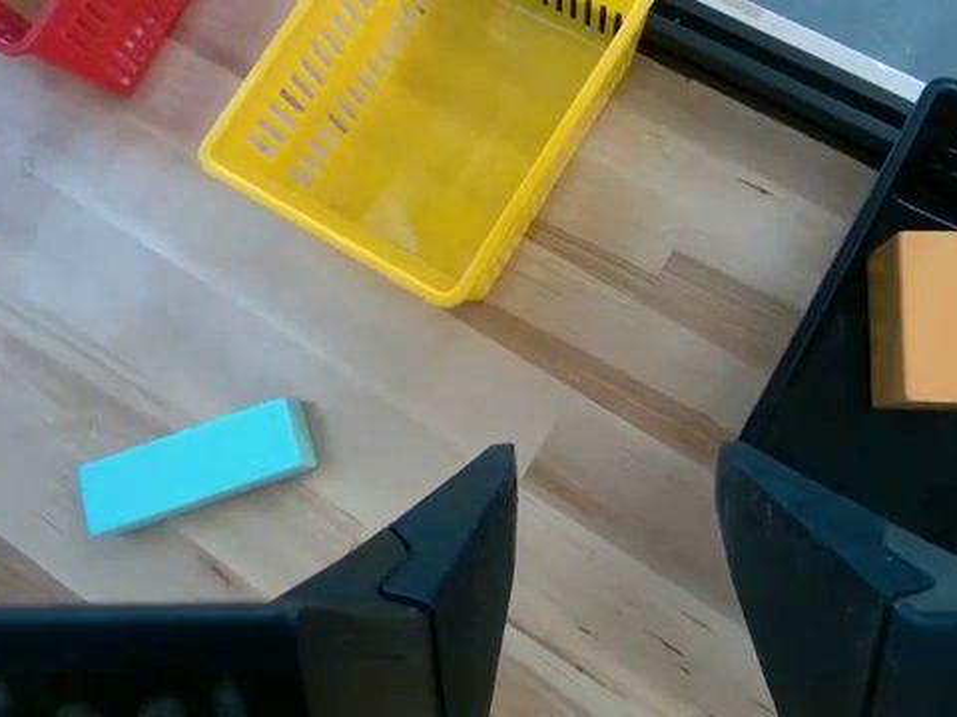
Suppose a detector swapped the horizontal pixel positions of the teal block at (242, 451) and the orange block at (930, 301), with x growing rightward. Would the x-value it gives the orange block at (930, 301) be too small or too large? Too small.
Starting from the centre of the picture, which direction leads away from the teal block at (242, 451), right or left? Right.
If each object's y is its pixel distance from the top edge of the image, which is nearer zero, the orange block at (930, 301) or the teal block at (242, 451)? The orange block.
